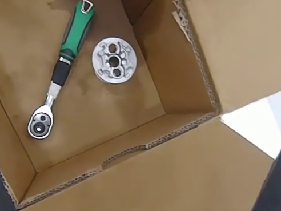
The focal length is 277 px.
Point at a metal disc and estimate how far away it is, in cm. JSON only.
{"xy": [114, 61], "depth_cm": 36.8}
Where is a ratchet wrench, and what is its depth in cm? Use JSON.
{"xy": [65, 67], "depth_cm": 38.0}
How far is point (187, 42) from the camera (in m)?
0.290
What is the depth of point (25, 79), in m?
0.382
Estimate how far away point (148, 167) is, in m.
0.255
